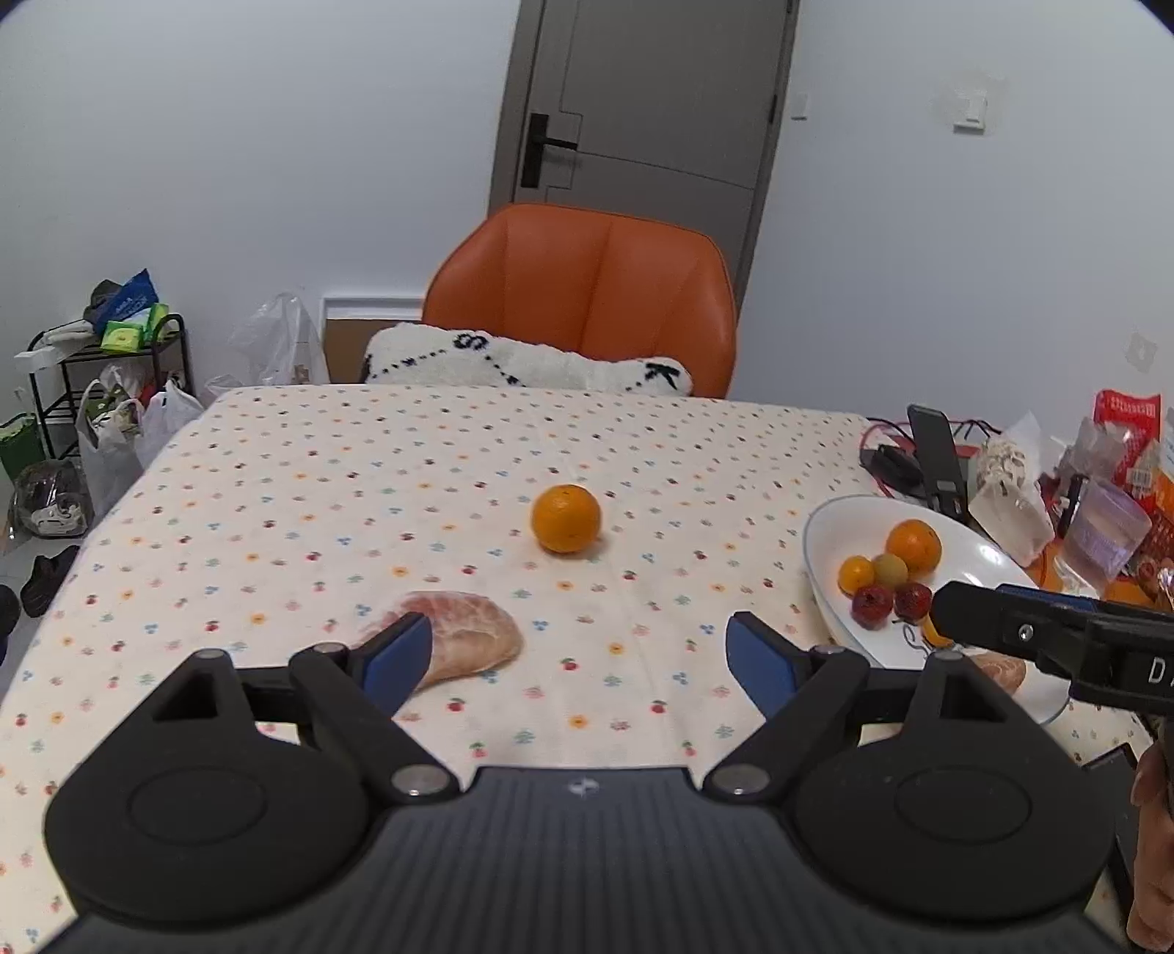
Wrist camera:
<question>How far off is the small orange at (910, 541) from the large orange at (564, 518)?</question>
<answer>Approx. 23 cm.</answer>
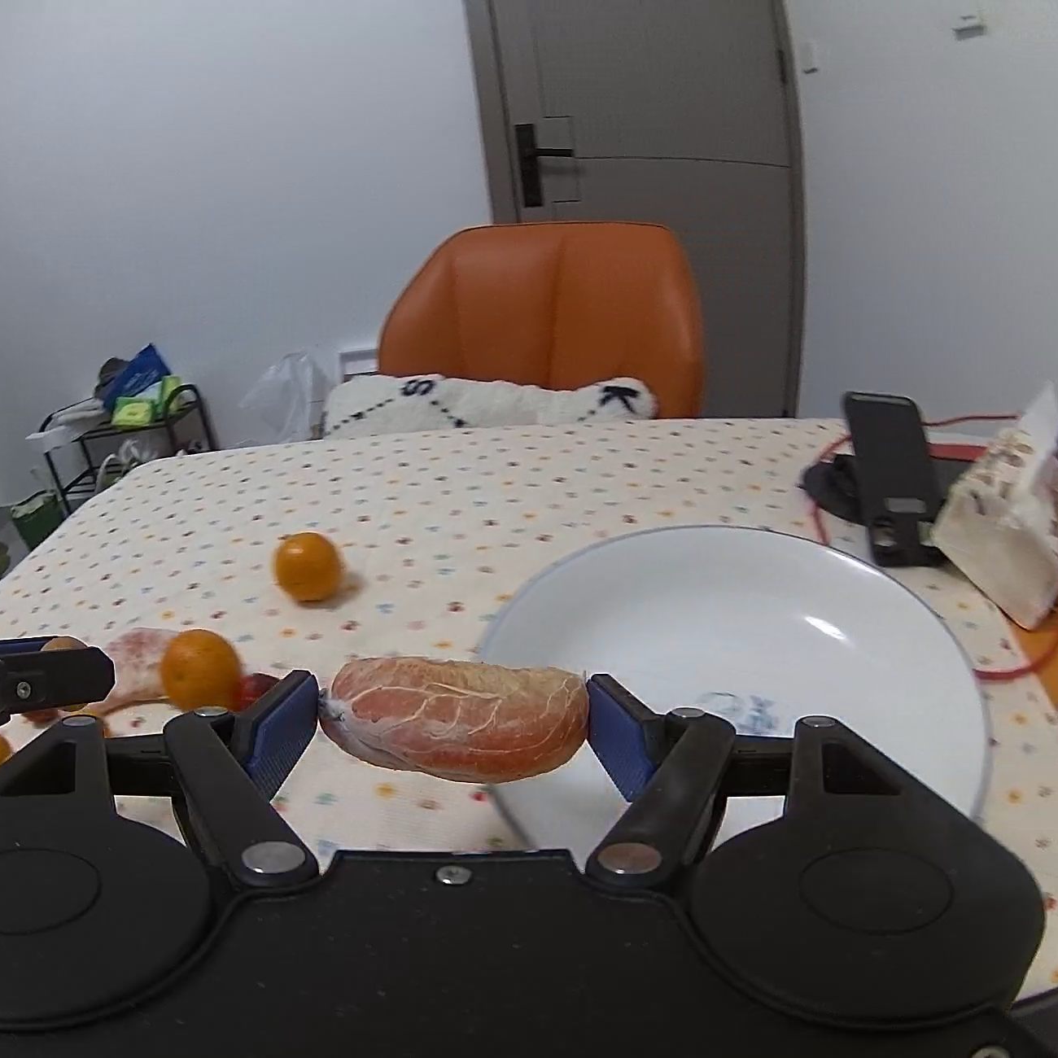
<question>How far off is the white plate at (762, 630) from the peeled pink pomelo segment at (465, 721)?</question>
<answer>Approx. 19 cm.</answer>
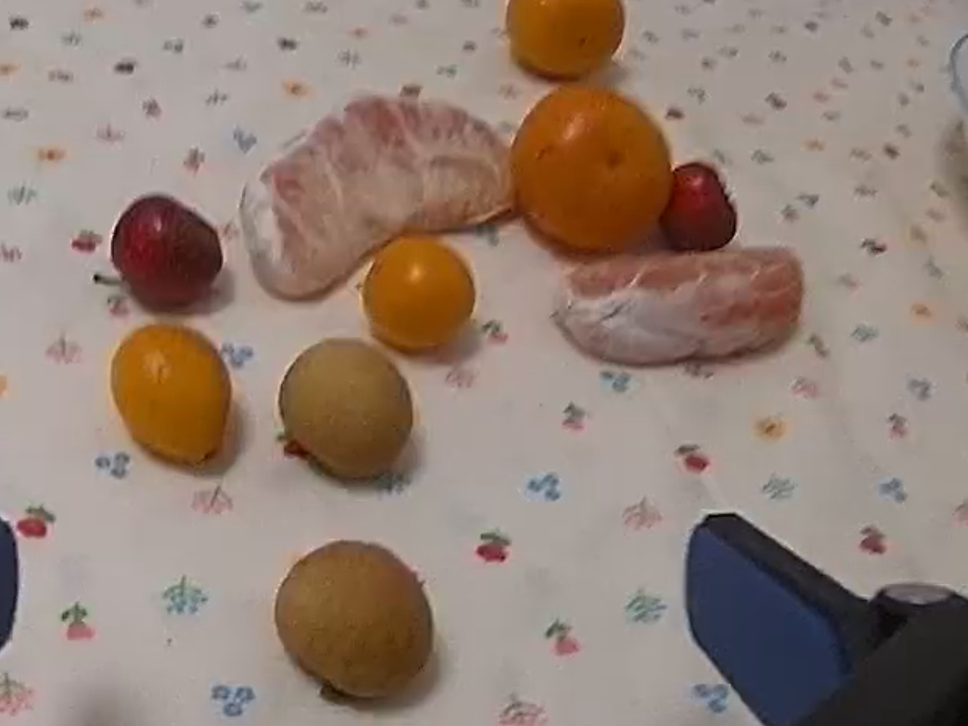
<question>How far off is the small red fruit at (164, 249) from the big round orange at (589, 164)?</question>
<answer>Approx. 11 cm.</answer>
